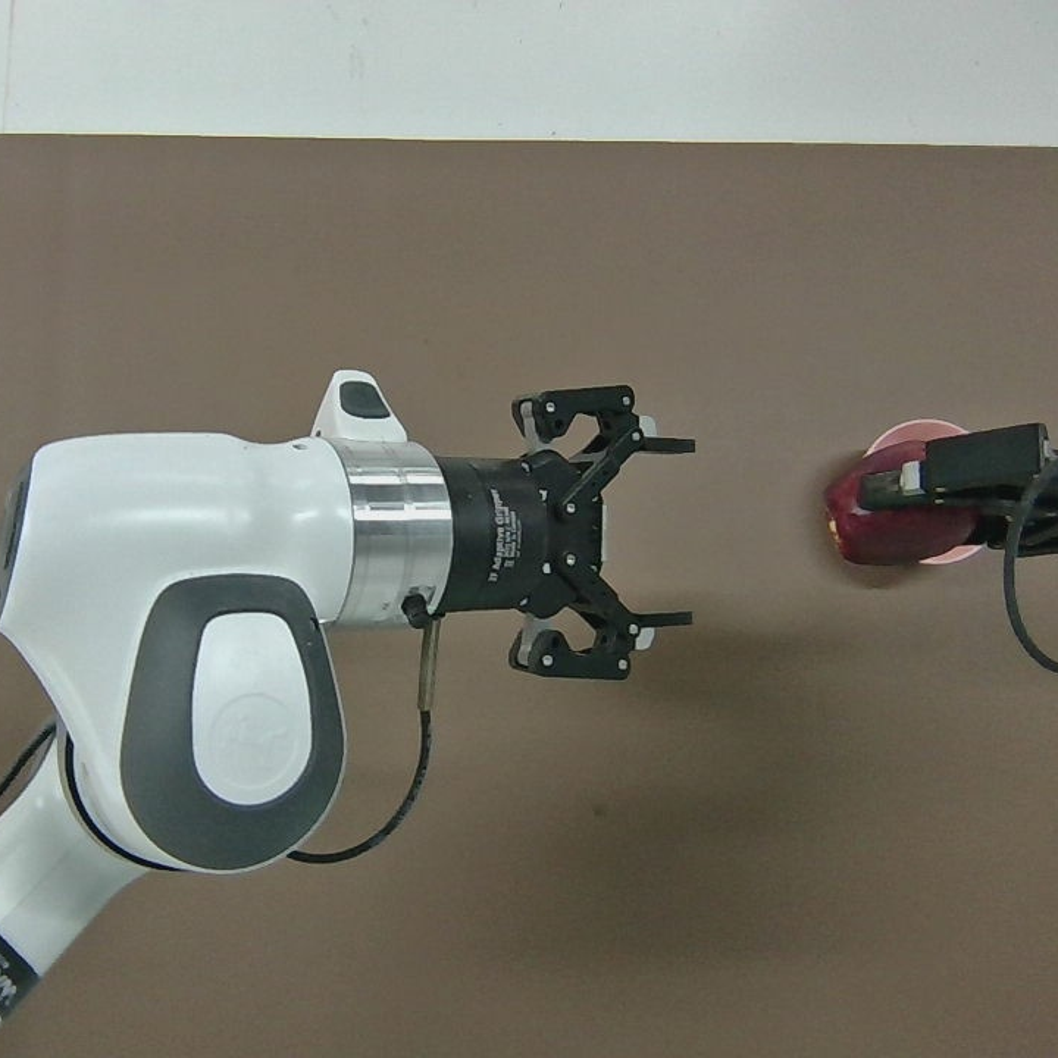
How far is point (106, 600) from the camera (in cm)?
37.4
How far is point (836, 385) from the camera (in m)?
0.898
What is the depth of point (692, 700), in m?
0.861
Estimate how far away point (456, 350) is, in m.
0.902
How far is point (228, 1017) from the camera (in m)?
0.821
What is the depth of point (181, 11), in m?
0.952
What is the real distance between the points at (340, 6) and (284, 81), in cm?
9.3
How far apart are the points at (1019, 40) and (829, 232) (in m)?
0.280
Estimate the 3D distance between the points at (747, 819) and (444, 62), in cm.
73.6
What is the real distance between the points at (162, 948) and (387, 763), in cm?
23.6
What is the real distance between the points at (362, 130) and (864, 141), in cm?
46.6
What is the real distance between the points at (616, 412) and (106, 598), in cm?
27.6
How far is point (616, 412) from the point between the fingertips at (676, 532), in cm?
8.4
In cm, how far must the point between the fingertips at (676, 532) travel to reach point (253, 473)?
26.0
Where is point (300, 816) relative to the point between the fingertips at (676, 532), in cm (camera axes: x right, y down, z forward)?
-18.6, 10.6, -18.0
